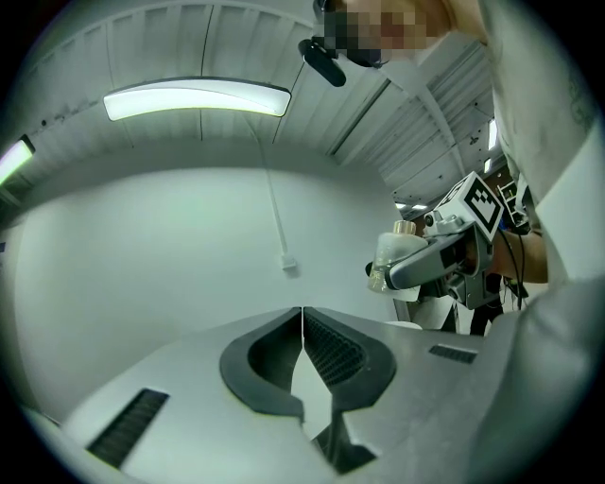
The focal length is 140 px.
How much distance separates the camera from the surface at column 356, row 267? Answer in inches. ~47.6 inches
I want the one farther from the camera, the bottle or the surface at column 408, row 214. The surface at column 408, row 214
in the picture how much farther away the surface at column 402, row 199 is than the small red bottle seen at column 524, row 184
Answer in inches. No small red bottle visible
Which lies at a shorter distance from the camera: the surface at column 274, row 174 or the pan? Pan not found
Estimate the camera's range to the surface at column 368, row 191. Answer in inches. ~68.8 inches
